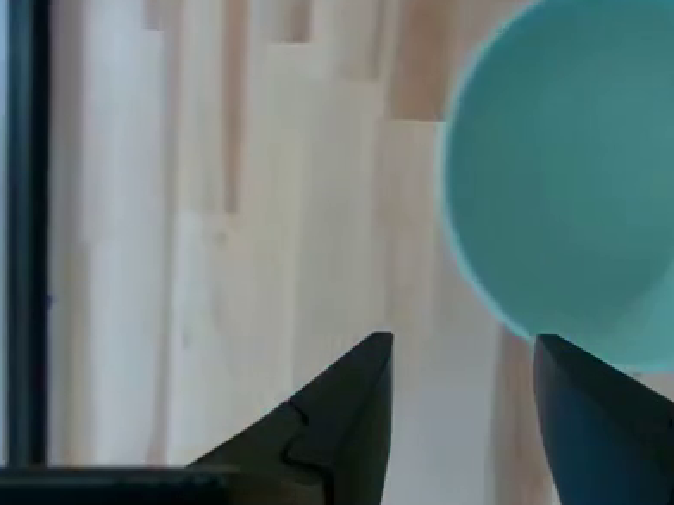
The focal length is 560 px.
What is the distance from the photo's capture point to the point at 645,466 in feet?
0.198

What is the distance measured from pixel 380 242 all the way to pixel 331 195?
4.3cm

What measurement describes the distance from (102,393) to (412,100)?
30.1 centimetres

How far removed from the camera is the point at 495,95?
0.718ft

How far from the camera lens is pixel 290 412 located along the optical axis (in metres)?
0.074

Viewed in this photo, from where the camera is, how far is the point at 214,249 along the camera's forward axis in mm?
393

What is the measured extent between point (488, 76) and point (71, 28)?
1.054 feet

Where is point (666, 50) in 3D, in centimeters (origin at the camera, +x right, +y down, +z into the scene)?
(13.3, -8.2, 20.9)

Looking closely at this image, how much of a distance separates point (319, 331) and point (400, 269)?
0.069 m

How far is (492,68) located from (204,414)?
307mm

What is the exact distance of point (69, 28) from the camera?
0.413 meters

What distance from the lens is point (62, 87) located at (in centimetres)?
41.7

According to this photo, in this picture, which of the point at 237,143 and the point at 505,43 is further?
the point at 237,143

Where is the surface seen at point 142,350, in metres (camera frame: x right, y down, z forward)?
(-0.134, 0.069, 0.415)

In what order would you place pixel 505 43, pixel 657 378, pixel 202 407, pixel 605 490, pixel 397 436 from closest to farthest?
pixel 605 490 < pixel 505 43 < pixel 657 378 < pixel 397 436 < pixel 202 407

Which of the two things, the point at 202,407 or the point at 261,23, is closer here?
the point at 261,23

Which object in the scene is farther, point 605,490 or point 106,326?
point 106,326

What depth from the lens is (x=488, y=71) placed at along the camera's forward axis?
0.211 meters

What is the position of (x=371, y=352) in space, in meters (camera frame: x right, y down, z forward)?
(0.006, 0.017, 0.095)

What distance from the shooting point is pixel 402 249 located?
0.354m

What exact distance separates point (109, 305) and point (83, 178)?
0.297ft

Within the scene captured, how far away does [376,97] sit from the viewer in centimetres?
35.3

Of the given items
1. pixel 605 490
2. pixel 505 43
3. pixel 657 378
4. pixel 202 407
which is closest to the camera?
pixel 605 490
